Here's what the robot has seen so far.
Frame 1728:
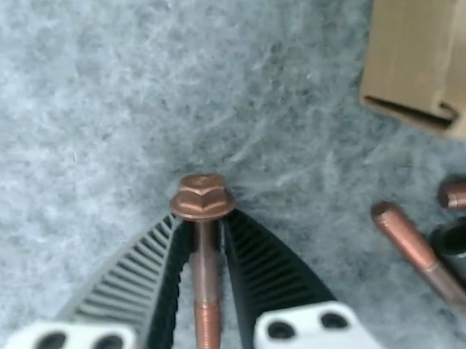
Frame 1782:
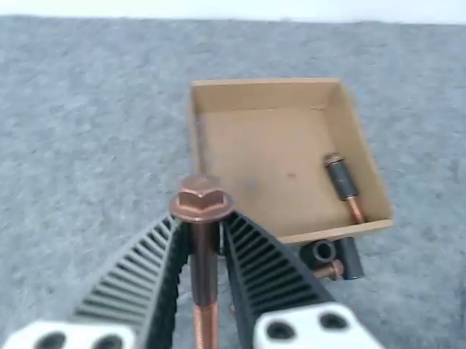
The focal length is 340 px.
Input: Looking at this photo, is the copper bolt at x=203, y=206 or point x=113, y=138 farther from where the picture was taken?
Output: Looks like point x=113, y=138.
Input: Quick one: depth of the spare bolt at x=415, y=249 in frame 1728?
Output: Looks like 119 millimetres.
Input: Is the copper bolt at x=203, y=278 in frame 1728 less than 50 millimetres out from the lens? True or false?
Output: false
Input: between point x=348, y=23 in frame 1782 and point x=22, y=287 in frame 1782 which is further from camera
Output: Point x=348, y=23 in frame 1782 sits farther back.
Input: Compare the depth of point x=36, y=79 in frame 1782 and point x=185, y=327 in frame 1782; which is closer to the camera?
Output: Point x=185, y=327 in frame 1782 is closest.
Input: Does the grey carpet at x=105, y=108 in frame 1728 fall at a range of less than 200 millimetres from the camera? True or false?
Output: true
